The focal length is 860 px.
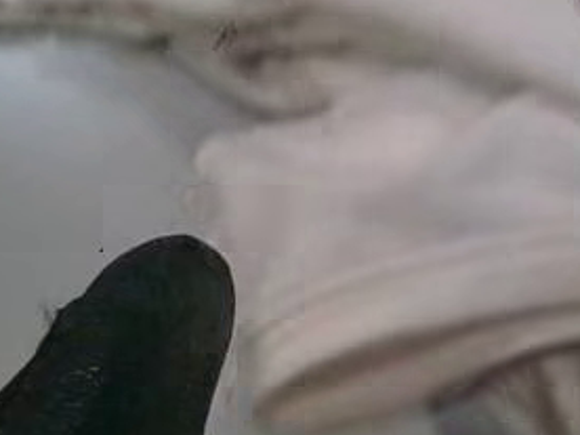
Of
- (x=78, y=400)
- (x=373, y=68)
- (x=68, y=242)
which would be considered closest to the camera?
(x=78, y=400)

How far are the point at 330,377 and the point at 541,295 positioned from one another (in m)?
0.037

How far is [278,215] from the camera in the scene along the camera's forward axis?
0.157 metres

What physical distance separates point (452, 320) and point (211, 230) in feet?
0.219

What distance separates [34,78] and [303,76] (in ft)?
0.524

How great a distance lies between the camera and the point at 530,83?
13.5 cm

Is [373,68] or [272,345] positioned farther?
[373,68]

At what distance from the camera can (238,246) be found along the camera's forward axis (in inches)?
6.38

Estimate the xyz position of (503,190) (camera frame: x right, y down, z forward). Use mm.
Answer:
(32, -4, 127)

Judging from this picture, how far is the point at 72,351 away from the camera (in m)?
0.076

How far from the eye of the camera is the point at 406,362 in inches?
5.17

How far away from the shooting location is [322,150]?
15.9 centimetres

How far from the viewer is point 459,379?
5.14 inches

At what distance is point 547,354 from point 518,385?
0.019 metres

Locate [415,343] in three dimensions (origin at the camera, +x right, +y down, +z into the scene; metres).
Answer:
(0.019, 0.019, 0.128)

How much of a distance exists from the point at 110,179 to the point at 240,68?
61mm

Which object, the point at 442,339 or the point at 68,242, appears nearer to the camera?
the point at 442,339

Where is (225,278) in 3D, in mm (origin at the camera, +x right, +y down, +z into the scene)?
(-7, 7, 102)

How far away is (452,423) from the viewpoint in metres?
0.161

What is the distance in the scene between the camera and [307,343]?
13.5 centimetres

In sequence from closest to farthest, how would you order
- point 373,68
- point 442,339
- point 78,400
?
point 78,400
point 442,339
point 373,68

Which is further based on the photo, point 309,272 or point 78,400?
point 309,272

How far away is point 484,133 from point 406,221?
0.019m
